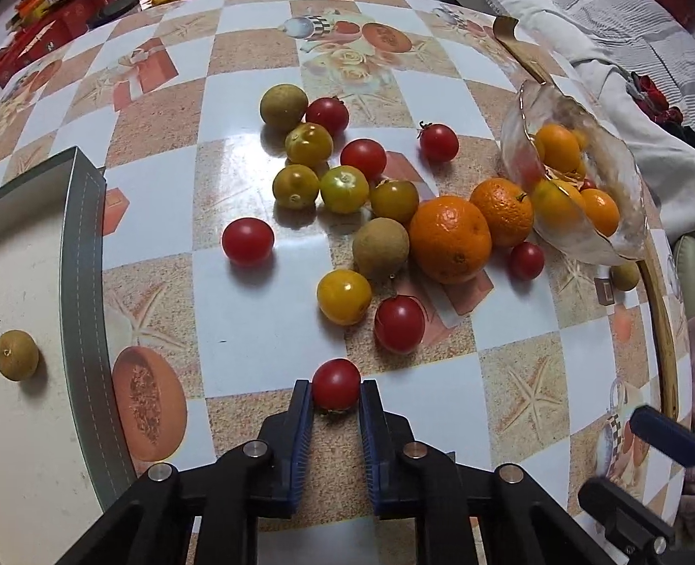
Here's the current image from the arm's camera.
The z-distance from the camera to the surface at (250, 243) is 123 millimetres.
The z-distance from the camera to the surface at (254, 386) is 124 millimetres.
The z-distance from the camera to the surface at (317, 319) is 136 millimetres.
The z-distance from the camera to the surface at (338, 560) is 105 millimetres.
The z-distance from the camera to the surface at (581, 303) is 166 millimetres.
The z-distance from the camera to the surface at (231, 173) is 149 millimetres.
